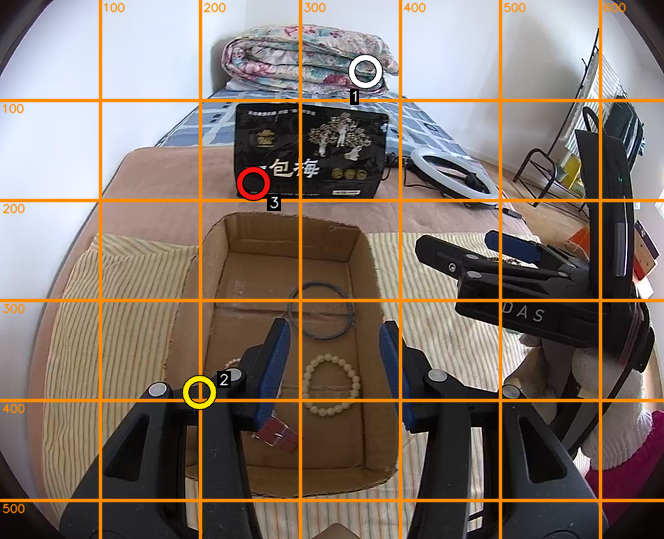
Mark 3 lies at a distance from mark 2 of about 34.7 cm.
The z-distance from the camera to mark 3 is 36.3 cm.
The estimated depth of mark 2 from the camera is 6.5 cm.
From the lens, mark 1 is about 84.8 cm away.
